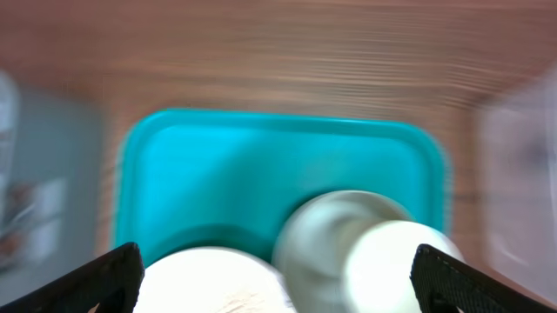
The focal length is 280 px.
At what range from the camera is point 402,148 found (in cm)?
27.5

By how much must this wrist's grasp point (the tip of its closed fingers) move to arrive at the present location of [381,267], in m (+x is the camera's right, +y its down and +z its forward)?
(0.069, 0.038, 0.087)

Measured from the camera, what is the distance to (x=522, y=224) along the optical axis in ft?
0.894

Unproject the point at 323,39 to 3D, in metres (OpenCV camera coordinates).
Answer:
(0.048, -0.118, 0.286)

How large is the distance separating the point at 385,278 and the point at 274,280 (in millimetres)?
113

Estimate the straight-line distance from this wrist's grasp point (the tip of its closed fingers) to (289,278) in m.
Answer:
0.192

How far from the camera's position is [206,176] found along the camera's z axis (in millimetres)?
276

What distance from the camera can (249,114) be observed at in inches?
10.69

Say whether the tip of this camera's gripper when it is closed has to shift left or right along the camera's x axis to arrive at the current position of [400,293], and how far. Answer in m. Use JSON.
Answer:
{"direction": "right", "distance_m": 0.082}

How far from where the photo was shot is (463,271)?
0.072m

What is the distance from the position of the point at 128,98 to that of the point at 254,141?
0.442 ft

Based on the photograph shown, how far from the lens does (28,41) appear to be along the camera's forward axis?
286 mm

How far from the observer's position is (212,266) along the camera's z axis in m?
0.262

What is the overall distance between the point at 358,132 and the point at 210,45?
0.172 meters

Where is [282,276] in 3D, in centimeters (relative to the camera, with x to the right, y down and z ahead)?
(0.6, 11.5, 26.8)

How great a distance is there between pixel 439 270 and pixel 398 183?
207 mm

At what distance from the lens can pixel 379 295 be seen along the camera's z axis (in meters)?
0.182

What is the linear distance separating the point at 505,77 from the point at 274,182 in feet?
0.838

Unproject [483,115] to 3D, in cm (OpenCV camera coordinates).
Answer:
(20.8, -4.0, 28.0)

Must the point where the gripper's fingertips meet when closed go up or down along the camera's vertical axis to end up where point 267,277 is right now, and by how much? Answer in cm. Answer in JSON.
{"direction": "down", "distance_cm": 7.9}

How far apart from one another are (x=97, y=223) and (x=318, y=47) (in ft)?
0.916

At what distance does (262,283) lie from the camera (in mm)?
262
